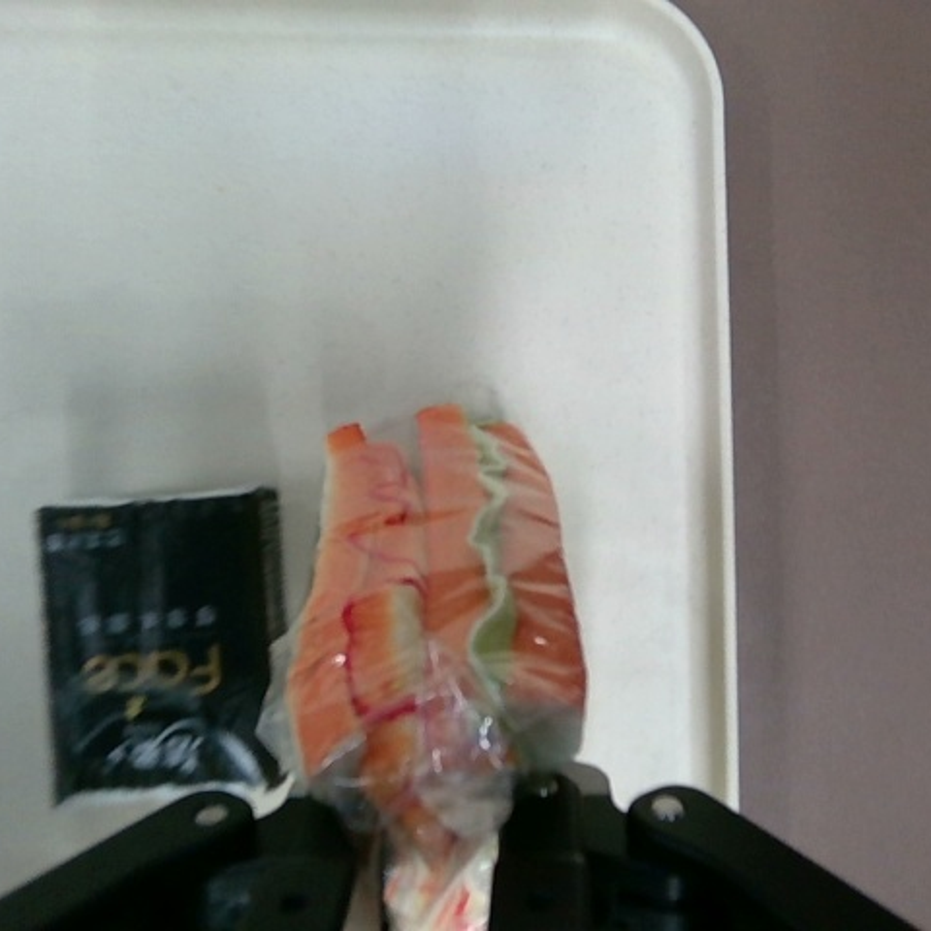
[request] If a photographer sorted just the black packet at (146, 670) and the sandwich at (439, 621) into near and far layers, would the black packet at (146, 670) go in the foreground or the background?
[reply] the background
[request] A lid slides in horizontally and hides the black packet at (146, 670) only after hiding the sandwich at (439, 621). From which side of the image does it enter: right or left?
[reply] right
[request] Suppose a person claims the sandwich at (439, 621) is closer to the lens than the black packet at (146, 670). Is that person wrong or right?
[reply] right
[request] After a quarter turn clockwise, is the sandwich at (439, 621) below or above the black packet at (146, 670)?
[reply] below
